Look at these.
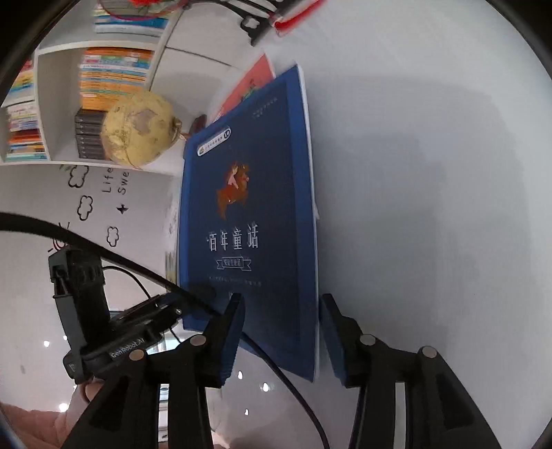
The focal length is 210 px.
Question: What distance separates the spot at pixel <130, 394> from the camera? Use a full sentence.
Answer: The distance from the camera to the spot at pixel <130, 394> comes out to 1.6 in.

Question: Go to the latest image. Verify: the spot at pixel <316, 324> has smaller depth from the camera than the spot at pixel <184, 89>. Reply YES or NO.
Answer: YES

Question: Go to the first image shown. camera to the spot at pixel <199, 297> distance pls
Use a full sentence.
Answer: The distance from the camera to the spot at pixel <199, 297> comes out to 7.1 in.

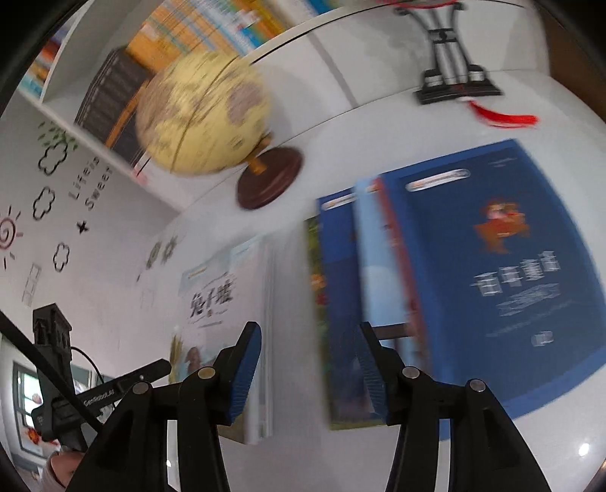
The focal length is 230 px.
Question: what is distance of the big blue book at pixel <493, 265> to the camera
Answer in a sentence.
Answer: The scene depth at the big blue book at pixel <493, 265> is 4.9 in.

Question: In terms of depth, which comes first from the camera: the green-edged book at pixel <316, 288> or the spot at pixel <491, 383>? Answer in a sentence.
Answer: Comparing the green-edged book at pixel <316, 288> and the spot at pixel <491, 383>, the smaller distance from the camera belongs to the spot at pixel <491, 383>.

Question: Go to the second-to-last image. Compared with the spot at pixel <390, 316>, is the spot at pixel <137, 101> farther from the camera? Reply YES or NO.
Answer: YES

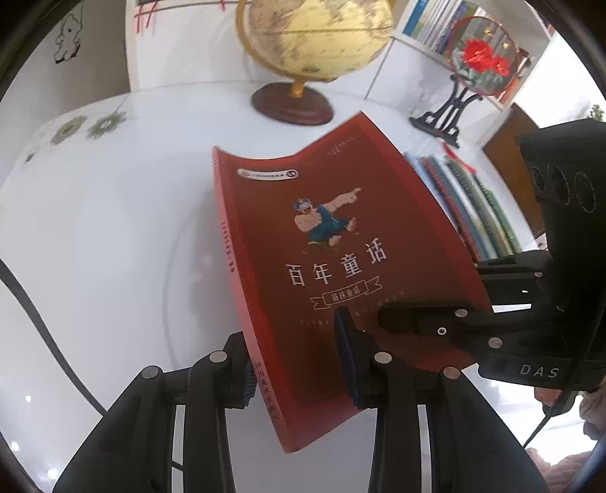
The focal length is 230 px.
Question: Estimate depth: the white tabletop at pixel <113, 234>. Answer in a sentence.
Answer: Seen from the camera, the white tabletop at pixel <113, 234> lies at a depth of 6.7 in.

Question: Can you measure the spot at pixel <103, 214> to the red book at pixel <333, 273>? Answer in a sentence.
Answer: From the spot at pixel <103, 214> to the red book at pixel <333, 273> it is 9.2 in.

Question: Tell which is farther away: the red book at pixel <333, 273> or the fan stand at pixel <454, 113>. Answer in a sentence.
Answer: Of the red book at pixel <333, 273> and the fan stand at pixel <454, 113>, the one sitting further away is the fan stand.

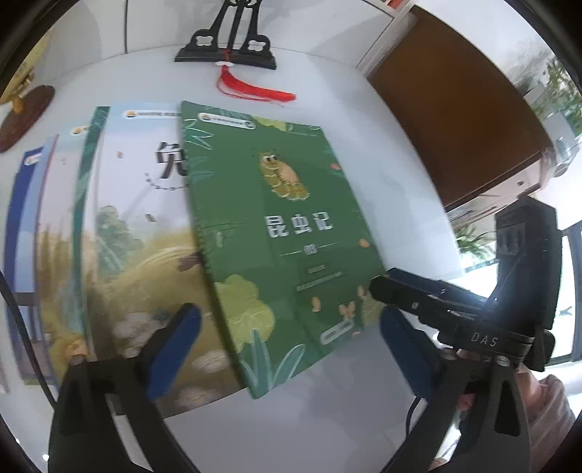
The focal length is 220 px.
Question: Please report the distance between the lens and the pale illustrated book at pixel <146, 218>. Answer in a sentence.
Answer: The pale illustrated book at pixel <146, 218> sits 4.5 in from the camera.

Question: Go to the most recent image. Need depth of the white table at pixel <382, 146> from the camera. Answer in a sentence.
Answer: The white table at pixel <382, 146> lies at roughly 11.6 in from the camera.

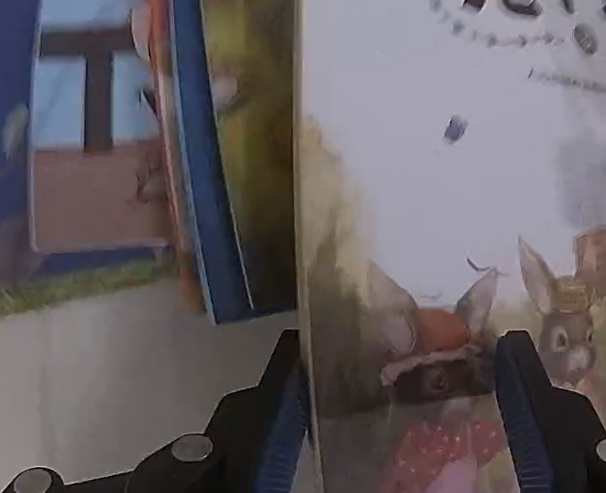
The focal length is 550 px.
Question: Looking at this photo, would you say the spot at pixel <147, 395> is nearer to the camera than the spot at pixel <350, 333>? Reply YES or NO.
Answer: NO

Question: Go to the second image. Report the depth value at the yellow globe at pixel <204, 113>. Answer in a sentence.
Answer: The distance between the lens and the yellow globe at pixel <204, 113> is 7.5 in.

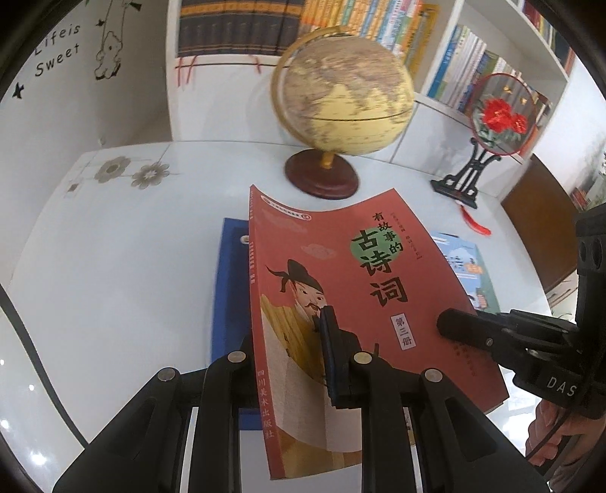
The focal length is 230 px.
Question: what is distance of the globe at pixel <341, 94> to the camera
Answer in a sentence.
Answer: The globe at pixel <341, 94> has a depth from the camera of 8.4 in.

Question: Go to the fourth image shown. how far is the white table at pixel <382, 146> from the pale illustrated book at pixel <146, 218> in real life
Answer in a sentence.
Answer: From the pale illustrated book at pixel <146, 218> to the white table at pixel <382, 146> it is 12.6 in.

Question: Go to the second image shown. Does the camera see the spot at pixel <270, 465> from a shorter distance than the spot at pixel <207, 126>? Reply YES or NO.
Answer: YES

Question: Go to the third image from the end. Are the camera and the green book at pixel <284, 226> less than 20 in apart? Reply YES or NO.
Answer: YES

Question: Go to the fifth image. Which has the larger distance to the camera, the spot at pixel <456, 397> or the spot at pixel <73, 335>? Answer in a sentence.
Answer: Of the two, the spot at pixel <456, 397> and the spot at pixel <73, 335>, the farther is the spot at pixel <73, 335>.

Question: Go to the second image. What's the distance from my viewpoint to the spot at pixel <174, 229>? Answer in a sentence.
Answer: The picture puts the spot at pixel <174, 229> at a depth of 21.4 in.

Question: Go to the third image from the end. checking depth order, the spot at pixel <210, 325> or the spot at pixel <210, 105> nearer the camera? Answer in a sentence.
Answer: Of the spot at pixel <210, 325> and the spot at pixel <210, 105>, nearest the camera position is the spot at pixel <210, 325>.

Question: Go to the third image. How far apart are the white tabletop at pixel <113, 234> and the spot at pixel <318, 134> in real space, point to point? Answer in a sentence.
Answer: Measured in 3D, the distance from the white tabletop at pixel <113, 234> to the spot at pixel <318, 134> is 11.4 in.

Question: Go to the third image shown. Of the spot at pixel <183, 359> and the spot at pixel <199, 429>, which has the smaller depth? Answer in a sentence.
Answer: In the comparison between the spot at pixel <183, 359> and the spot at pixel <199, 429>, the closer to the camera is the spot at pixel <199, 429>.

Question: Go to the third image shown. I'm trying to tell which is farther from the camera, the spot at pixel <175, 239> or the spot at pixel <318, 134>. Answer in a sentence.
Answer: Given the spot at pixel <175, 239> and the spot at pixel <318, 134>, the farther one from the lens is the spot at pixel <318, 134>.

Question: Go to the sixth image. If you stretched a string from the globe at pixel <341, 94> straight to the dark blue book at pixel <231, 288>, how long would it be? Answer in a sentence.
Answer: distance from the globe at pixel <341, 94> to the dark blue book at pixel <231, 288> is roughly 9.4 in

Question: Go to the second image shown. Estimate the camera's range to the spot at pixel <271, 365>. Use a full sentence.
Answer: The distance from the camera to the spot at pixel <271, 365> comes out to 8.8 in.

